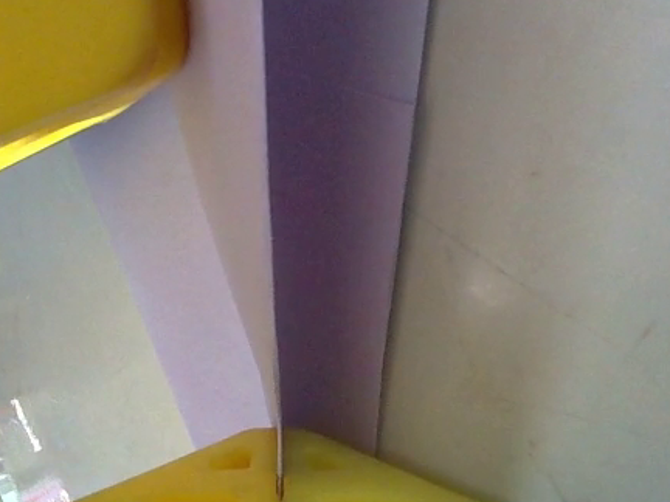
### How far is the surface at (151, 151) located from the surface at (278, 65)?
1.6 inches.

### Quick one: depth of the surface at (287, 199)?
3.4 inches.

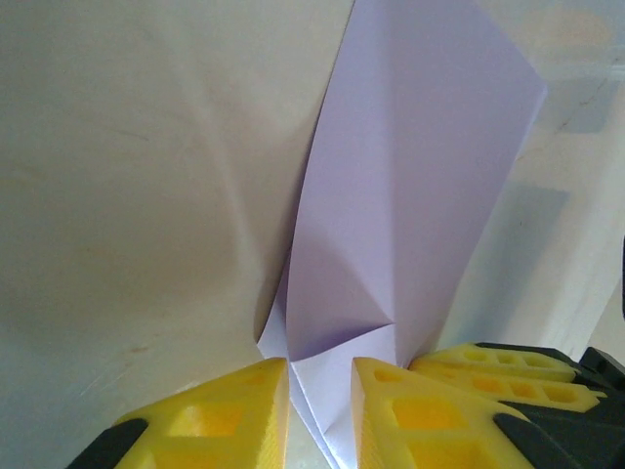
### How far is the surface at (414, 279) located from the surface at (378, 42)?
3.2 inches.

### Quick one: depth of the surface at (414, 279)?
5.3 inches.

